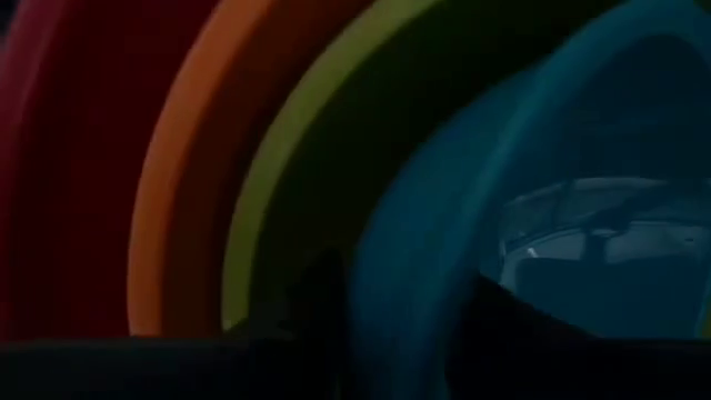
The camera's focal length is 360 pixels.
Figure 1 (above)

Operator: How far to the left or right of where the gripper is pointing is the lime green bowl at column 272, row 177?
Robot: Roughly 3.1 cm to the left.
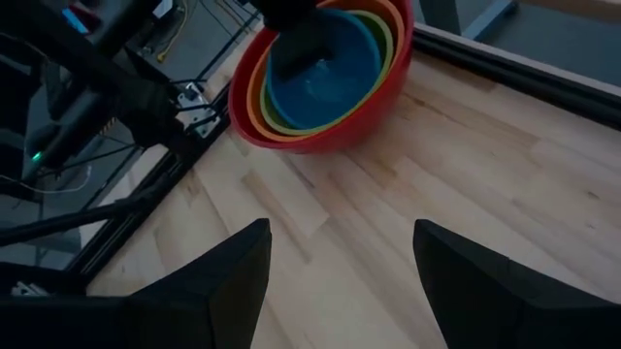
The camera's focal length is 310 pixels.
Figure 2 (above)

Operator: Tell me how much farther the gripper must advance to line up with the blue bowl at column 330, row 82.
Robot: 36.9 cm.
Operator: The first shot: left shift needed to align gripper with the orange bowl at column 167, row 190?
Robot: Yes.
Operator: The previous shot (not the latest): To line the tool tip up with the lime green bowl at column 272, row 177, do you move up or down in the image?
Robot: Up, in the image.
